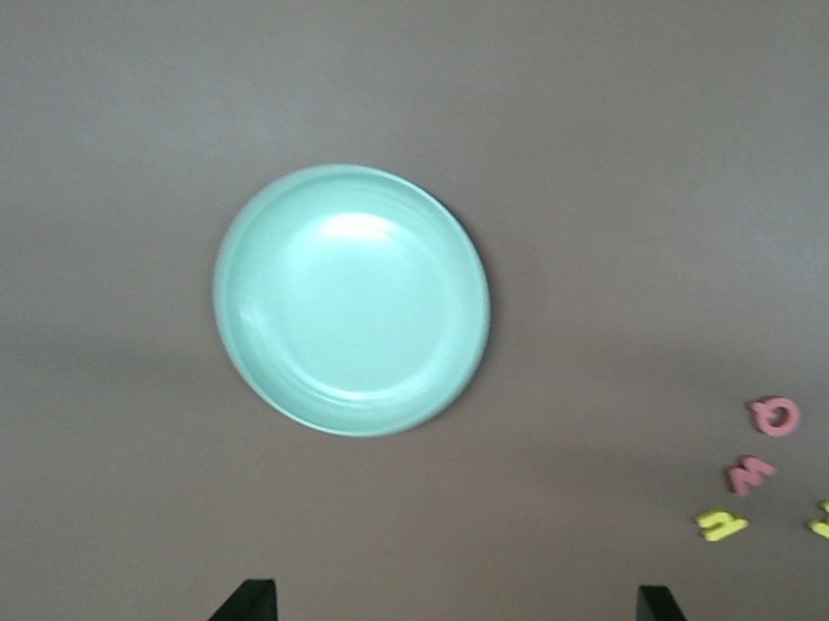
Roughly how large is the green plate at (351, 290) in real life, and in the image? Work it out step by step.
True size: about 20.2 cm
Edge pixels: (214, 300), (488, 300)
Apparent size = 488 - 214 = 274 px
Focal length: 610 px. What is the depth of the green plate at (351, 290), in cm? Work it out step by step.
Distance = focal length * true size / apparent size = 610 * 20.2 / 274 = 45.0 cm
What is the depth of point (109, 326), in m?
0.48
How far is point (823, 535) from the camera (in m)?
0.52
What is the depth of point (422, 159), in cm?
45.1
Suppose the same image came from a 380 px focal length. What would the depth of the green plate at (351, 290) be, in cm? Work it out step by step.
Distance = focal length * true size / apparent size = 380 * 20.2 / 274 = 28.0 cm
